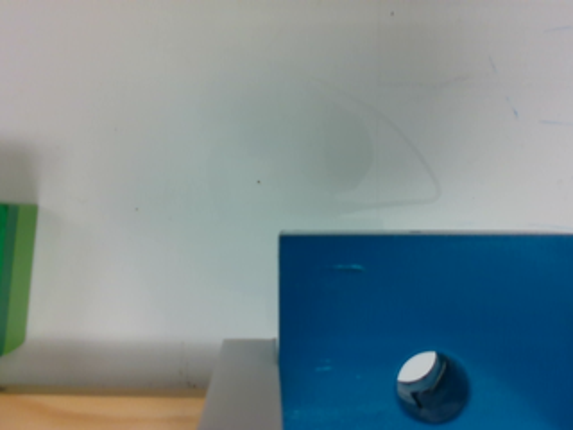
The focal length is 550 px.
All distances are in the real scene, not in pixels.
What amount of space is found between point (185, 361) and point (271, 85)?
0.123 meters

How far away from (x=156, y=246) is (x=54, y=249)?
0.137 ft

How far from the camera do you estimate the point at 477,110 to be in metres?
0.239

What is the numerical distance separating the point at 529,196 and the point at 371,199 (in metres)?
0.069

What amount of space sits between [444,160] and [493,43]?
0.054m

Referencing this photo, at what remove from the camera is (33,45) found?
0.228 metres

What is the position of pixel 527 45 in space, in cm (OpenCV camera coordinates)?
(10.3, -7.3, 23.9)

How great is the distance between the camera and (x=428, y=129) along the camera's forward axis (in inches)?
9.37

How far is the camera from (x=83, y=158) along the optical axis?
0.756 ft

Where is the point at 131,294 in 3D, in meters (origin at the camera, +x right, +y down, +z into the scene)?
(-0.066, 0.034, 0.233)

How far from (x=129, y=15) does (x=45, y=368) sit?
15.1 centimetres

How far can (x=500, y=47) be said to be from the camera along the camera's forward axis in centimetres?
23.8

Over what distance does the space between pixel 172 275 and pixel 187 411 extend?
2.16 inches

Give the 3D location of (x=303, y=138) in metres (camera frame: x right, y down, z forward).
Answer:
(0.007, -0.032, 0.235)

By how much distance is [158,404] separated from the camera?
0.703ft

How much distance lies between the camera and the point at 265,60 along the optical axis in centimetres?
23.3

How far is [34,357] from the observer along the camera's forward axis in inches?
9.10

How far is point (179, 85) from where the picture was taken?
0.232 m
